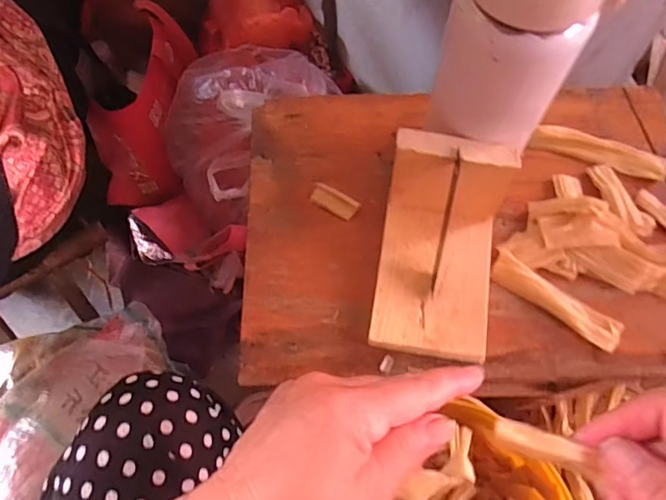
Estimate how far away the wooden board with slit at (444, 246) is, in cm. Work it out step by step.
Edges: (460, 138), (420, 354)
Real size ~ 14.1 cm
Size in pixels = sqrt((460 - 420)**2 + (354 - 138)**2) = 220 px
Focal length ~ 500 px
Depth = focal length * real size / size in pixels = 500 * 14.1 / 220 = 32.0 cm
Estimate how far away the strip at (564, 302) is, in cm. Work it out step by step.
Edges: (493, 261), (619, 342)
Real size ~ 10.3 cm
Size in pixels = sqrt((619 - 493)**2 + (342 - 261)**2) = 150 px
Depth = focal length * real size / size in pixels = 500 * 10.3 / 150 = 34.3 cm
